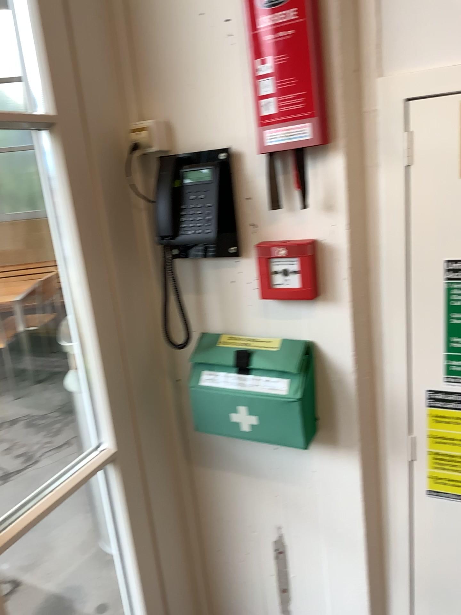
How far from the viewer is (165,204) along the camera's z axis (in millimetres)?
1179

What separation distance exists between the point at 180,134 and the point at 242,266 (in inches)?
13.8

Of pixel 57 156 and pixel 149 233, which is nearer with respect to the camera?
pixel 57 156

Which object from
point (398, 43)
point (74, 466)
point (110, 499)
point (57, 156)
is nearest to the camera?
point (398, 43)

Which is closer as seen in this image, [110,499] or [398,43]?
[398,43]

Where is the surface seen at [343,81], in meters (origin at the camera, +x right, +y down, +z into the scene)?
(0.23, -0.45, 1.05)

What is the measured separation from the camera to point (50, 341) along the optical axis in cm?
154

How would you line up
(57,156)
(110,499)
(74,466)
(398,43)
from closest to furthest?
1. (398,43)
2. (57,156)
3. (74,466)
4. (110,499)

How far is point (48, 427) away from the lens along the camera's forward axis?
1745mm

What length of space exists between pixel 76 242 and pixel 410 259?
2.42 ft

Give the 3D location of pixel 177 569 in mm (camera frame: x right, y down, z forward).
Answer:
(-153, 796, 1515)

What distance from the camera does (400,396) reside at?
1206 mm

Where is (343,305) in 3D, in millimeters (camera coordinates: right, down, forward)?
(258, 10, 1156)

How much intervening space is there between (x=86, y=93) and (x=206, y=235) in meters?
0.41

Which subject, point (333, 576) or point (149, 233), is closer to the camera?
point (149, 233)

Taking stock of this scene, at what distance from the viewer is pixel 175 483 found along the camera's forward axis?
4.89ft

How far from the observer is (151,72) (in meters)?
1.21

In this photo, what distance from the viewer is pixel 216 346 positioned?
129 cm

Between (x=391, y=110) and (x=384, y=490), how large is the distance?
0.90 metres

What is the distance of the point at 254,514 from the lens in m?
1.45

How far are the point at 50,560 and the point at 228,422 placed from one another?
1.20m

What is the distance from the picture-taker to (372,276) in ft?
3.80

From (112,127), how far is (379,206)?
2.13 ft
